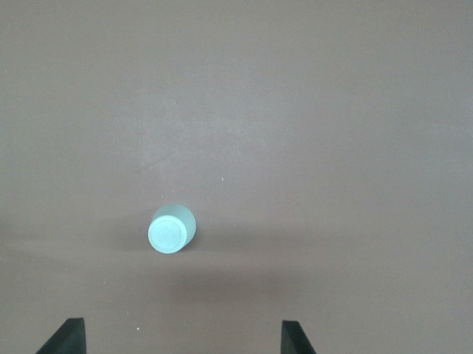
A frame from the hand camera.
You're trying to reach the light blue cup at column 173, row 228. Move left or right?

left

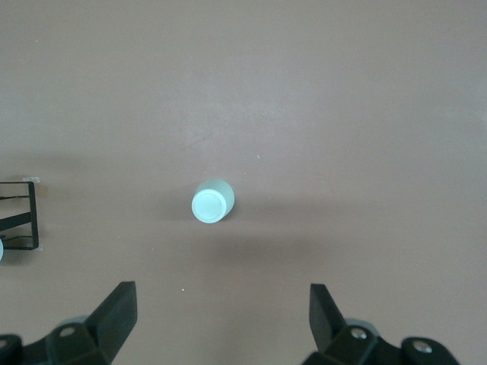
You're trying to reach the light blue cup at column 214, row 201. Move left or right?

left

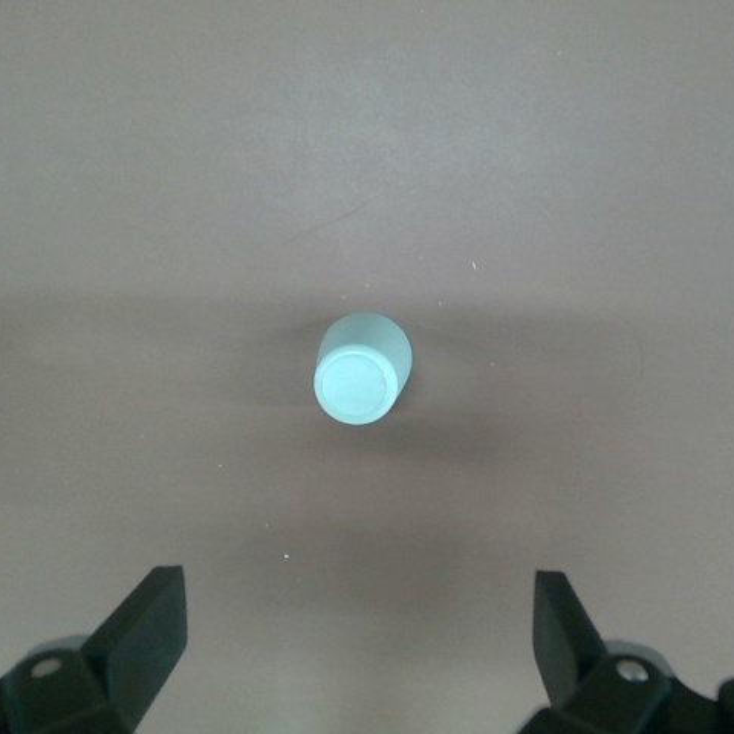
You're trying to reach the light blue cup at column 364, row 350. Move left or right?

left

